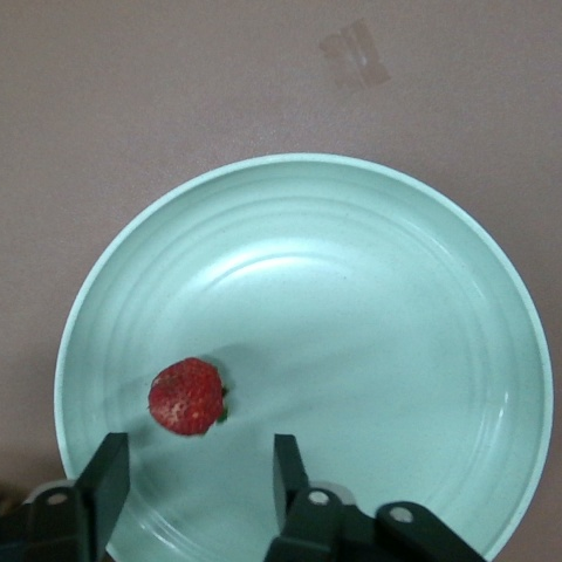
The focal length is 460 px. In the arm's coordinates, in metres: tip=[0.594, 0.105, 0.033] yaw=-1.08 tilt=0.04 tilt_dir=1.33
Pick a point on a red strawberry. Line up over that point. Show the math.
Red strawberry: pixel (186, 392)
Spot straight below the gripper: (204, 438)
Offset right in the picture ~ -0.006 m
Offset up in the picture ~ 0.020 m
Picture right, in the arm's axes = (cos(yaw), sin(yaw)) = (cos(-1.08), sin(-1.08)) = (0.471, -0.882)
Picture up, in the arm's axes = (-sin(yaw), cos(yaw)) = (0.882, 0.471)
Move = offset right * picture right + offset up * picture up = -0.006 * (0.471, -0.882) + 0.020 * (0.882, 0.471) = (0.015, 0.015) m
Goal = tip + move = (0.594, 0.105) + (0.015, 0.015) = (0.609, 0.120) m
Distance to move = sqrt(0.015**2 + 0.015**2) = 0.021 m
Lined up already (within 0.02 m)? 0.021 >= 0.02, so no
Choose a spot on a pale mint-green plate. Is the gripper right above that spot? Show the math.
Pale mint-green plate: pixel (367, 322)
Spot straight below the gripper: (204, 438)
Offset right in the picture ~ 0.071 m
Offset up in the picture ~ 0.043 m
Picture right, in the arm's axes = (cos(yaw), sin(yaw)) = (cos(-1.08), sin(-1.08)) = (0.471, -0.882)
Picture up, in the arm's axes = (-sin(yaw), cos(yaw)) = (0.882, 0.471)
Move = offset right * picture right + offset up * picture up = 0.071 * (0.471, -0.882) + 0.043 * (0.882, 0.471) = (0.071, -0.042) m
Goal = tip + move = (0.594, 0.105) + (0.071, -0.042) = (0.665, 0.063) m
Distance to move = sqrt(0.071**2 + (-0.042)**2) = 0.082 m
Lined up (within 0.02 m)? 0.082 >= 0.02, so no
